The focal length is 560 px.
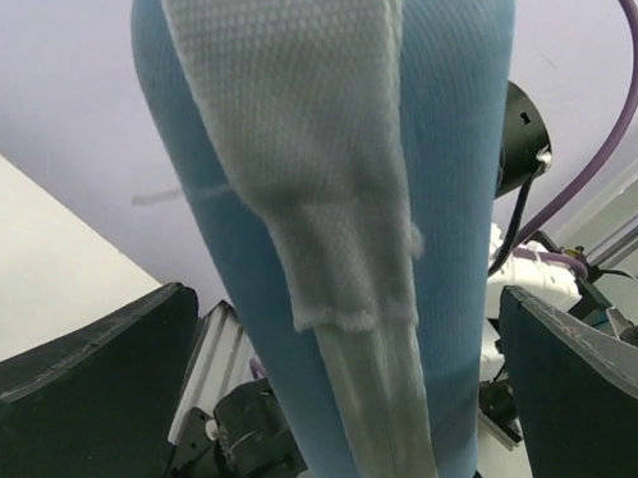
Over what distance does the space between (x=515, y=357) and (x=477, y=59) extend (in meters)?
0.082

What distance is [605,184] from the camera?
2.525 feet

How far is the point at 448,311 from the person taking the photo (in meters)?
0.098

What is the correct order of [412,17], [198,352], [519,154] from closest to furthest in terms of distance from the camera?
[412,17], [519,154], [198,352]

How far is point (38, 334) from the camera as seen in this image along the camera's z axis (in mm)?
520

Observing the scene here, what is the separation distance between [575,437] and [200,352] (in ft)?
2.055

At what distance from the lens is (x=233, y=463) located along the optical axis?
0.434 meters

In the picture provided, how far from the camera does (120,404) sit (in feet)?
0.356

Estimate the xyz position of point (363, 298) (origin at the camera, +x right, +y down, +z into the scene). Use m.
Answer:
(0.007, 0.009, 0.086)

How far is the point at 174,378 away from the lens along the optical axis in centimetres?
13.8

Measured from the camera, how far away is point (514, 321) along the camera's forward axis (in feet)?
0.419

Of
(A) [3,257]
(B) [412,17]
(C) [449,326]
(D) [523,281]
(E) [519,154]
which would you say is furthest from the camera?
(A) [3,257]

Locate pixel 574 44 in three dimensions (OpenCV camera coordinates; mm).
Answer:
(325, -248, 674)

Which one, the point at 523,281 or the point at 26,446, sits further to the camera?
the point at 523,281

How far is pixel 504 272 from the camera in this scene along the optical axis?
0.407 metres

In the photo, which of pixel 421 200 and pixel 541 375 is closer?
pixel 421 200

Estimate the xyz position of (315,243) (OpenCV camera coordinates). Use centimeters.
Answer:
(0.0, 0.1, 7.9)

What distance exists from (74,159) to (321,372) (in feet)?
2.224

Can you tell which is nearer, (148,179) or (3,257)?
(3,257)

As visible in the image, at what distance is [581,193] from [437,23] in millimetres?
804

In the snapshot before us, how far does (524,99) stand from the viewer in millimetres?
263

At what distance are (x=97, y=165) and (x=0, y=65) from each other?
15.0 cm

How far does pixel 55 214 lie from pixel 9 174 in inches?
2.51
